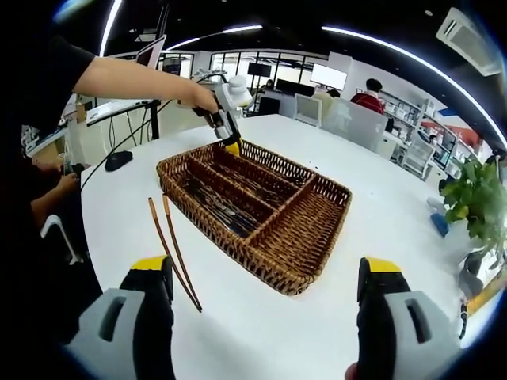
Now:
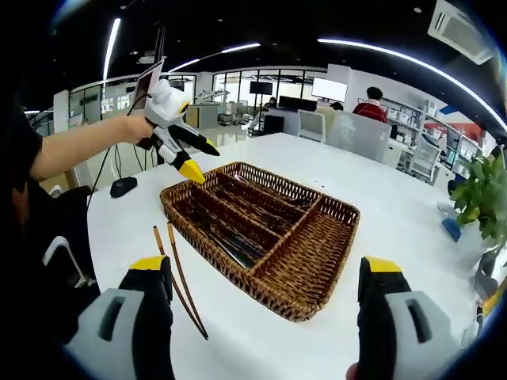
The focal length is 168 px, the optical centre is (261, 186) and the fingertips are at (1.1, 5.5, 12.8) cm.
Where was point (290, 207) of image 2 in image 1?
[284, 182]
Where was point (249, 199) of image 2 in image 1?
[245, 174]
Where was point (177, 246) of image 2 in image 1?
[172, 217]
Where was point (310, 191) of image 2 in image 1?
[304, 169]
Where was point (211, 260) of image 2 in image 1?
[206, 231]
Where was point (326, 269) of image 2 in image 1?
[318, 245]
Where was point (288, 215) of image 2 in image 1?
[282, 191]
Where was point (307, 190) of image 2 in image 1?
[301, 168]
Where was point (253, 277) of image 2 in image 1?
[248, 246]
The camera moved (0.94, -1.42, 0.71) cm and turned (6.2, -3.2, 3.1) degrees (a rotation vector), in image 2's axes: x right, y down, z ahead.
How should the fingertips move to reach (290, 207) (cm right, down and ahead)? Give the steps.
Match in image 1: (284, 182)
Lens distortion: small
Corrected for the turn = (284, 182) rotated by (-6.2, 3.2, -3.1) degrees = (294, 199)
Parallax in y = 199 − 207 = -8 px, too small to triangulate
Estimated depth ≈ 31.6 cm
Right of the camera = (x − centre x) × depth ÷ focal length = (290 − 261) × 31.6 ÷ 168 = 5.5 cm
Down from the camera = (y − centre y) × depth ÷ focal length = (207 − 186) × 31.6 ÷ 168 = 4.0 cm
From the fingertips = (right, down, depth) − fingertips = (5.5, 4.0, 31.6) − (1.1, 5.5, 12.8) = (4.4, -1.5, 18.8) cm
If I closed now, would that point be between the fingertips? no
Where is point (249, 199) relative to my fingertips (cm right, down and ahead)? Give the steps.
Match in image 1: (245, 174)
Lens distortion: small
Corrected for the turn = (245, 174) rotated by (-6.2, 3.2, -3.1) degrees = (254, 193)
Parallax in y = 193 − 199 = -6 px, too small to triangulate
Estimated depth ≈ 37.7 cm
Right of the camera ≈ -2.7 cm
Down from the camera ≈ 3.1 cm
From the fingertips = (right, down, depth) − fingertips = (-2.7, 3.1, 37.7) − (1.1, 5.5, 12.8) = (-3.8, -2.4, 24.9) cm
If I closed now, would that point be between the fingertips? no
